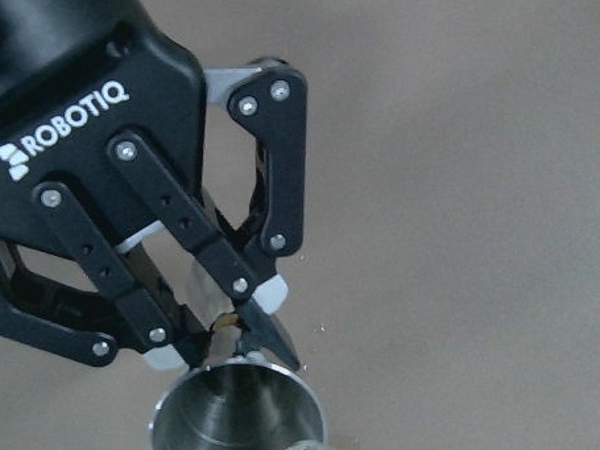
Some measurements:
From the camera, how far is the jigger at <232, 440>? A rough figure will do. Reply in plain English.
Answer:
Roughly 21 cm from the viewpoint.
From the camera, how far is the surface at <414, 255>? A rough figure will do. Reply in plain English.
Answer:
Roughly 33 cm from the viewpoint.
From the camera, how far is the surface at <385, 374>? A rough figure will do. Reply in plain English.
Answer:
Roughly 33 cm from the viewpoint.
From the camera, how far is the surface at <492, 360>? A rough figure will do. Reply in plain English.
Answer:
Roughly 33 cm from the viewpoint.
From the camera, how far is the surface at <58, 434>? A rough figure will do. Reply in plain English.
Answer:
Roughly 33 cm from the viewpoint.
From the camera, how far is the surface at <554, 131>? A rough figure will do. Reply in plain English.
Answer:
Roughly 34 cm from the viewpoint.
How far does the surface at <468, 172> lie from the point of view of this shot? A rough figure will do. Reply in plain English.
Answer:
Estimated at 34 cm.
